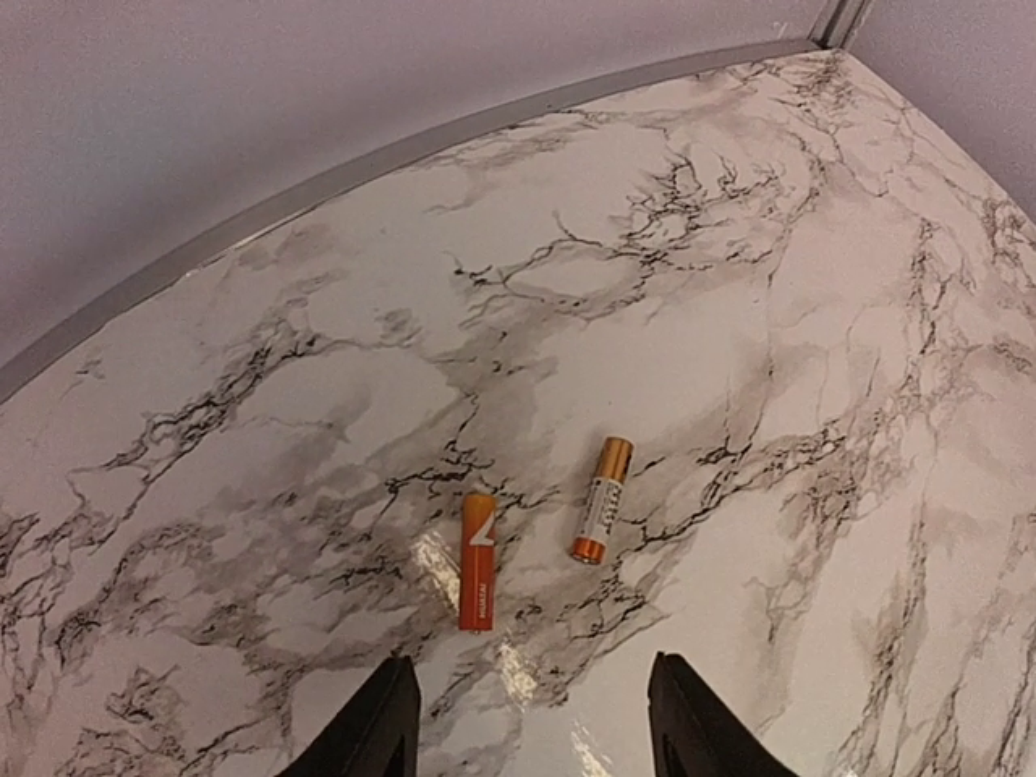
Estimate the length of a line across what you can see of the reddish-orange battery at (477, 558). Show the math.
True span ~ 4.2 cm
Edges: (477, 494), (477, 630)
Span in the image = 630 - 494 = 136 px
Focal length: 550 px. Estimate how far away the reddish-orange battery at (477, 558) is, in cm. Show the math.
Distance = focal length * true span / span in the image = 550 * 4.2 / 136 = 17.0 cm
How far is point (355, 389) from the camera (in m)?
0.192
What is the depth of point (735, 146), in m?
0.280
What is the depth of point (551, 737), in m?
0.147
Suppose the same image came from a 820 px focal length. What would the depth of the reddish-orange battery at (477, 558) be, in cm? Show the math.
Distance = focal length * true span / span in the image = 820 * 4.2 / 136 = 25.3 cm
